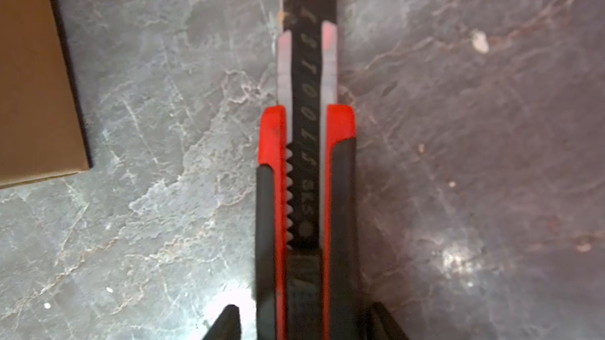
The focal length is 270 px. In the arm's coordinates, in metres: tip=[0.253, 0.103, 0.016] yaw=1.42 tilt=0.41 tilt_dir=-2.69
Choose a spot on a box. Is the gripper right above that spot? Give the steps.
Box: pixel (1, 134)
Spot straight below the gripper: (297, 321)
Error right in the image ≈ -0.092 m
Error up in the image ≈ 0.061 m
Image right, in the arm's axes = (cos(yaw), sin(yaw)) = (cos(1.42), sin(1.42)) = (0.150, 0.989)
Image up, in the arm's axes = (-sin(yaw), cos(yaw)) = (-0.989, 0.150)
Move = error right · image right + error up · image up = -0.092 · (0.150, 0.989) + 0.061 · (-0.989, 0.150) = (-0.074, -0.082) m
New position = tip + move = (0.253, 0.103) + (-0.074, -0.082) = (0.179, 0.021) m
Length of the move = √((-0.074)² + (-0.082)²) = 0.110 m
Lined up (within 0.02 m)? 0.110 ≥ 0.02, so no
